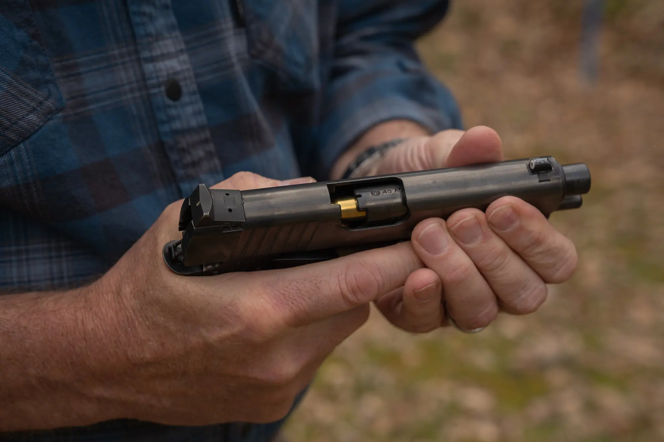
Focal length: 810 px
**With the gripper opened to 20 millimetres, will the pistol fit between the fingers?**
no

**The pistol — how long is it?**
approximately 205 millimetres

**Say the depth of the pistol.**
approximately 381 millimetres

